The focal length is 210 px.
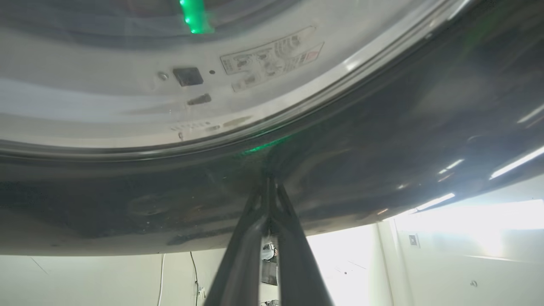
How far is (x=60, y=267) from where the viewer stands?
1.556 feet

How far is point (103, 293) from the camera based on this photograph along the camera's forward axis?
56.7 centimetres

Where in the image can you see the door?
[383, 140]
